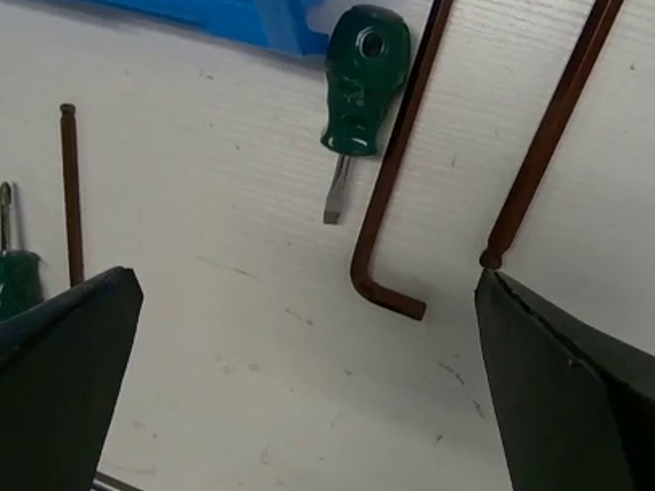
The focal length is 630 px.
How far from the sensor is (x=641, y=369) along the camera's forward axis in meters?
0.09

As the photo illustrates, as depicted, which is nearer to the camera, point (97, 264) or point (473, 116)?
point (473, 116)

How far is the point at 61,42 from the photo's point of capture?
310 mm

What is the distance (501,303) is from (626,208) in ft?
0.53

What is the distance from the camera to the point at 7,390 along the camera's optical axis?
0.302 feet

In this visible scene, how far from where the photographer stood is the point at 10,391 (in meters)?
0.09

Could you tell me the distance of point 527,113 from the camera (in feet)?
0.86

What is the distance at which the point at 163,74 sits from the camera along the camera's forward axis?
0.989ft

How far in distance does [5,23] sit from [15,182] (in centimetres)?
8.4

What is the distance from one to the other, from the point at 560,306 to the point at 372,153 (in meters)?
0.11

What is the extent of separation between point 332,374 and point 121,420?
0.14 m

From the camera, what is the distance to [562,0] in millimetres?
246

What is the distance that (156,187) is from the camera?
0.32 m

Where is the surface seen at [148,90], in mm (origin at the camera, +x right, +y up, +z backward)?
(-87, 76, -306)

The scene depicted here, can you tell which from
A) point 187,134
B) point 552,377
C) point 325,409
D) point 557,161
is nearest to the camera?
point 552,377

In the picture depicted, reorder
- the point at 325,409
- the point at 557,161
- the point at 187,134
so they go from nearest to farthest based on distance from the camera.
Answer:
the point at 557,161, the point at 187,134, the point at 325,409

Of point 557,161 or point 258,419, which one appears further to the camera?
point 258,419

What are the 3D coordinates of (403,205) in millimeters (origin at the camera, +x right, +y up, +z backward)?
(35, 19, -288)

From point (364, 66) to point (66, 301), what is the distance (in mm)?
163

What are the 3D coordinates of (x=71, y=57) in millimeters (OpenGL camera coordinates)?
(-128, 95, -311)

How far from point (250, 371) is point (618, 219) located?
0.20 meters

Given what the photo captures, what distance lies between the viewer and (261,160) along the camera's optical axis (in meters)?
0.30

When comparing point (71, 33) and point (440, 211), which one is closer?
point (440, 211)
